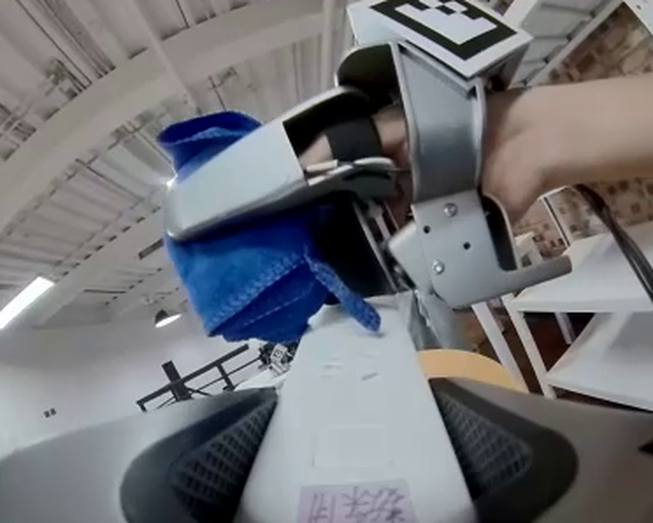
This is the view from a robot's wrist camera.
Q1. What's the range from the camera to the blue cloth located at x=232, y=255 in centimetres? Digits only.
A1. 12.3

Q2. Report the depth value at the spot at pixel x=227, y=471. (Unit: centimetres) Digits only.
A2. 5.0

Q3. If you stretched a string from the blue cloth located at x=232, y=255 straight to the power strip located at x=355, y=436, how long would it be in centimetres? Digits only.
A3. 9.5

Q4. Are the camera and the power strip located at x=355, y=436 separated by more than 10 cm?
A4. no

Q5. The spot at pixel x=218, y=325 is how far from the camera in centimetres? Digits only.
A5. 12.7

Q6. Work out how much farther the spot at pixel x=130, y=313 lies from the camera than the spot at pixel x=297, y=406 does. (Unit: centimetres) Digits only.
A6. 414.9

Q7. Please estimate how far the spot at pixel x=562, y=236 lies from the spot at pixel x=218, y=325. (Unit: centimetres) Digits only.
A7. 177.3

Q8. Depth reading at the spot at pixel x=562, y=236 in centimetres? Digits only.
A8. 119.7

